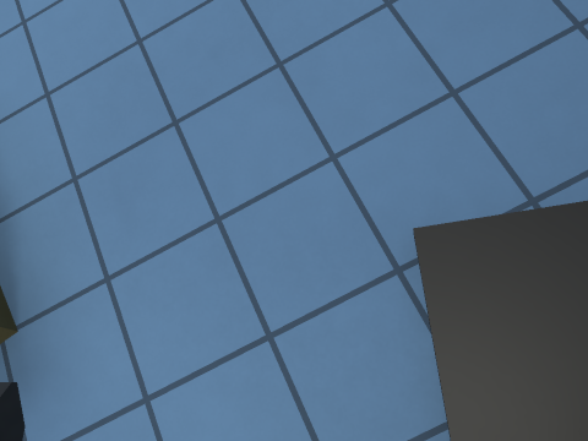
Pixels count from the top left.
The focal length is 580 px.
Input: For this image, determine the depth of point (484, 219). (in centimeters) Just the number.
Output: 13.0
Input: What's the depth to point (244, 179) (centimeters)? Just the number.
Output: 15.4
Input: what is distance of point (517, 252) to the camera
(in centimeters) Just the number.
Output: 12.6
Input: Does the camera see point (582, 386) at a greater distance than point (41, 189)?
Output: no
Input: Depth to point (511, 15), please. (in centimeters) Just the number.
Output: 15.2
